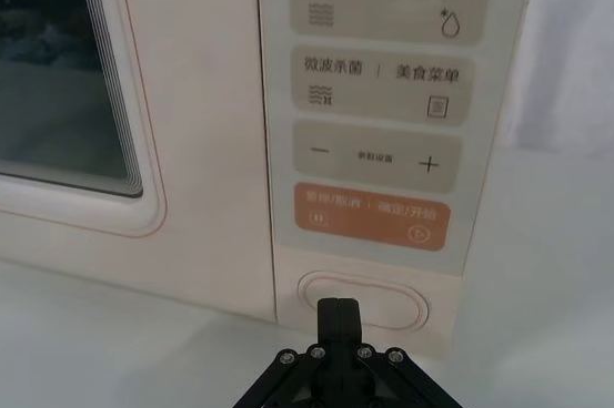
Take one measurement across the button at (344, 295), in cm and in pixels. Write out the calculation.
True size ≈ 5.6 cm
Endpoints: (298, 285), (427, 315)
Apparent size = √((427 - 298)² + (315 - 285)²) = 132 px
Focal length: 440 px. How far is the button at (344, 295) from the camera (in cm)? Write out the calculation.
Distance = focal length × true size / apparent size = 440 × 5.6 / 132 = 18.7 cm
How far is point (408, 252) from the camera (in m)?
0.17
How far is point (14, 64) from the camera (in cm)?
18.4
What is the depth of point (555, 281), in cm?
25.6
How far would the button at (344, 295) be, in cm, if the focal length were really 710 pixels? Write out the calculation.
Distance = focal length × true size / apparent size = 710 × 5.6 / 132 = 30.1 cm
